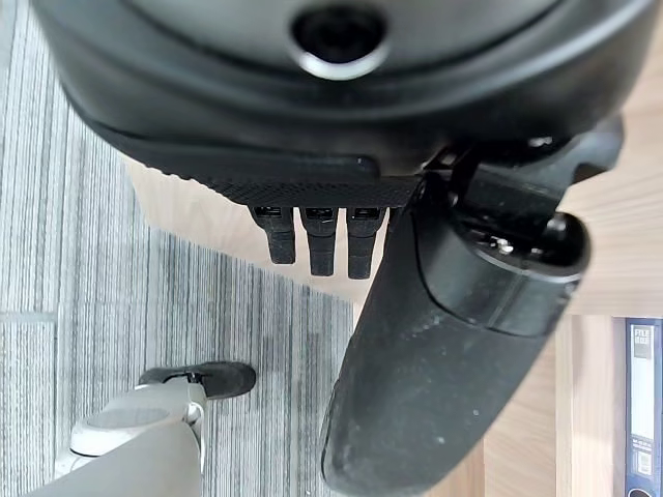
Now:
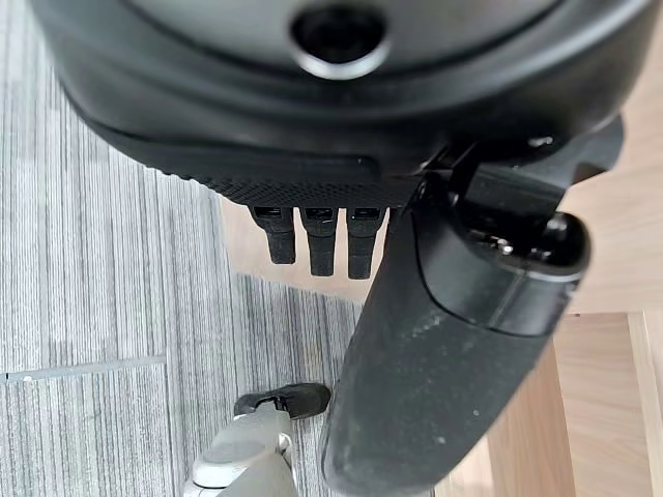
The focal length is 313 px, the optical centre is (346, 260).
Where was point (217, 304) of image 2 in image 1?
[129, 262]
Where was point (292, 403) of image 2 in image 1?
[210, 381]
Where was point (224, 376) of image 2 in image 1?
[130, 345]
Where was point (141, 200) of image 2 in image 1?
[46, 122]
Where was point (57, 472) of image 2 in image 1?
out of view
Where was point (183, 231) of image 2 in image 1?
[97, 169]
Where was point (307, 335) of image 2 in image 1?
[236, 309]
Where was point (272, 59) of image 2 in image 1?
on the gripper
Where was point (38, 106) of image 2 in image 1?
out of view
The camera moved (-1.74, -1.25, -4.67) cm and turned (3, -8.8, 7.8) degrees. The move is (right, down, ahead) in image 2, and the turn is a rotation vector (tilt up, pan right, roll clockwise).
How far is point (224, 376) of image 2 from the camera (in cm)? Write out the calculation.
Match in image 1: (130, 345)
Lens distortion: small
Corrected for the turn = (130, 345) rotated by (-3, 8.8, -7.8) degrees = (205, 379)
Parallax in x = 205 - 224 = -19 px
Pixels from centre = 205 - 346 = -141 px
Depth = (focal length * move right - pixels from centre * move ahead) / parallax = (313 * (-1.74) - (-141) * (-4.67)) / (-19) = (-544.62 - 658.47) / (-19) = -1203.09 / (-19) = 63.3 cm
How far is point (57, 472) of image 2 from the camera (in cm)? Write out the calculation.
Match in image 1: out of view, so can't triangulate
Depth: about 53.0 cm
